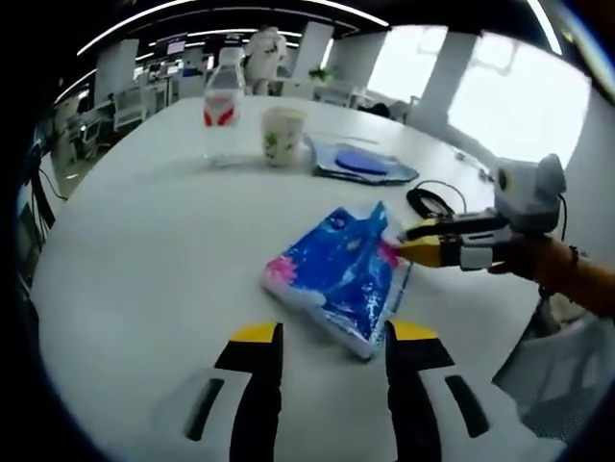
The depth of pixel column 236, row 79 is 18.4cm.
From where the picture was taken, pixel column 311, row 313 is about 14.0cm away.
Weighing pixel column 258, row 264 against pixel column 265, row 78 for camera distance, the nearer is pixel column 258, row 264.
